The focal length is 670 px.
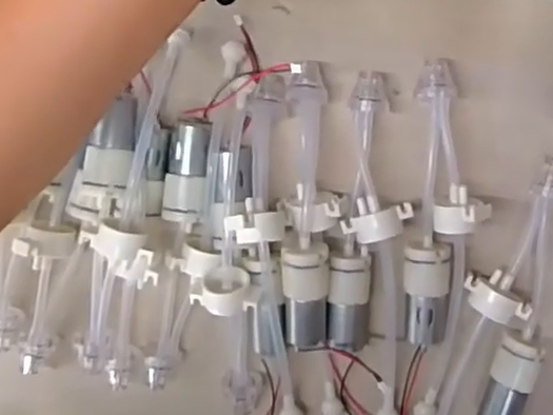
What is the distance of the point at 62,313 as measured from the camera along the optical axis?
16.71 inches

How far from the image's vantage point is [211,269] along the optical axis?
38.8 centimetres

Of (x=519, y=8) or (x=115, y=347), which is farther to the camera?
(x=115, y=347)

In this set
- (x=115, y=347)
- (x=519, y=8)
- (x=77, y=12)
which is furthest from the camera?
(x=115, y=347)

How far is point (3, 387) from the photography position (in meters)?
0.442

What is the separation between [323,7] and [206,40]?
0.234ft

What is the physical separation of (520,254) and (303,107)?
152 mm

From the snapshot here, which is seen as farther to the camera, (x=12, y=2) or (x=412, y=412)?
(x=412, y=412)

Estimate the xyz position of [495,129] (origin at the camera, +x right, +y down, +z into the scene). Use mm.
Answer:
(128, -46, 384)

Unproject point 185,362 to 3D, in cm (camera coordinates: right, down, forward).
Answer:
(-5.6, 9.7, 42.3)

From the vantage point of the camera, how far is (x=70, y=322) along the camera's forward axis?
43.0cm

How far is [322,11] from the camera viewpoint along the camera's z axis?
1.269 ft

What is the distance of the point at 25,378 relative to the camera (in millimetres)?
438

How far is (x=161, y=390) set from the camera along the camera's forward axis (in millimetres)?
424

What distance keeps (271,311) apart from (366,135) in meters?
0.115

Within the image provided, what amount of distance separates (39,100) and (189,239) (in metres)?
0.149

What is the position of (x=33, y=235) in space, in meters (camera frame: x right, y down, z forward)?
(-0.140, 0.016, 0.394)

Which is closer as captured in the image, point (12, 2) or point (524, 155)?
point (12, 2)

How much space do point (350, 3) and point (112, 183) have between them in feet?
0.556

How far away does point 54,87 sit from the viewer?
0.270 metres

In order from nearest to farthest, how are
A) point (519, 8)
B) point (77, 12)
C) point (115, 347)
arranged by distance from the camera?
1. point (77, 12)
2. point (519, 8)
3. point (115, 347)

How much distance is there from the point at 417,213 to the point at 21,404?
0.283 m

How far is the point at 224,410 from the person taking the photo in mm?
417
